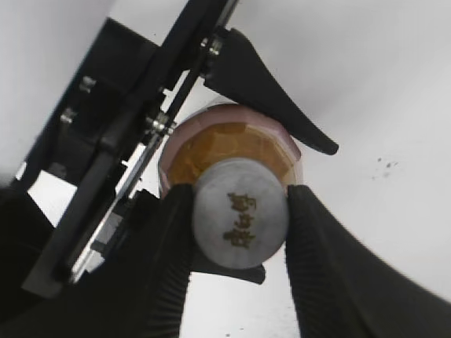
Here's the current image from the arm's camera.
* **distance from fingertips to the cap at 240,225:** 17 millimeters.
